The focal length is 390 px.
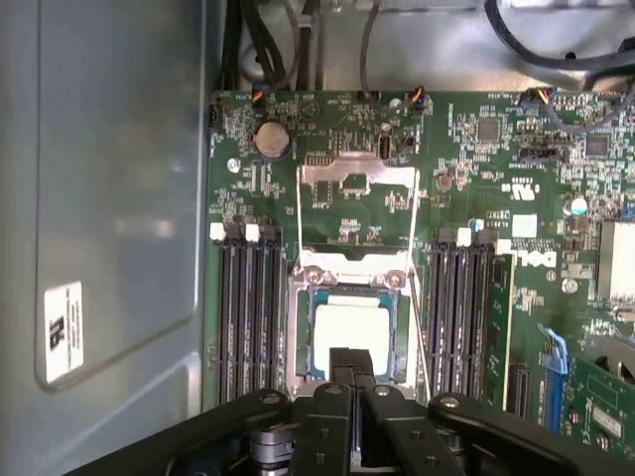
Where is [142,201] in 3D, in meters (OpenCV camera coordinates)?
(-0.078, -0.018, 0.172)

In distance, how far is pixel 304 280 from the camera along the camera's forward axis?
227mm

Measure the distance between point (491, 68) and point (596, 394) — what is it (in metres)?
0.18

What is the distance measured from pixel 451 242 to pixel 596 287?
0.09 metres

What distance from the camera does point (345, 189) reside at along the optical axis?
0.23 meters

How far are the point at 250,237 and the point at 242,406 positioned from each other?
122mm

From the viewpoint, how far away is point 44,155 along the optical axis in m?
0.11

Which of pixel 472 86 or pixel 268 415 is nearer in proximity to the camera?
pixel 268 415

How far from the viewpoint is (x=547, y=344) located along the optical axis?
0.724 feet

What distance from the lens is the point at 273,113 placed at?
231mm

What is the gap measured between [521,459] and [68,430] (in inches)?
5.48

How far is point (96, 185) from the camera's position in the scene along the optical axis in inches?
5.55

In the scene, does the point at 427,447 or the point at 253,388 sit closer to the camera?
the point at 427,447

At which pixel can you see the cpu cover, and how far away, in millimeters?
(357,172), 221 millimeters

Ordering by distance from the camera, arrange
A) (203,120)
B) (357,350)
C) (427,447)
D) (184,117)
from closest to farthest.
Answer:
(427,447) < (357,350) < (184,117) < (203,120)

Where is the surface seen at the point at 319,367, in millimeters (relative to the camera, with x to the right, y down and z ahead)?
(1, 72, 226)

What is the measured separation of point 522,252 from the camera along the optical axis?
219 millimetres

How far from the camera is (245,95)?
0.23 m
